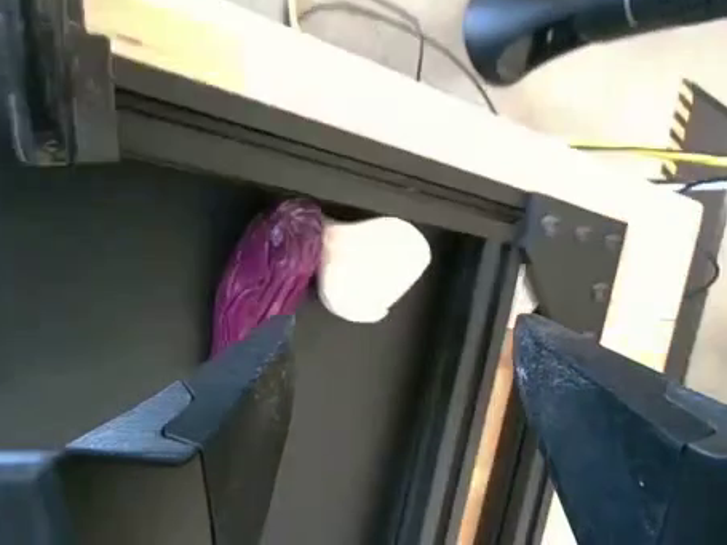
the purple eggplant @ x=261, y=274 horizontal side vs hand:
left
TCP to the white garlic bulb @ x=373, y=266 along tool axis (mm):
52
depth to the purple eggplant @ x=261, y=274 (mm):
152
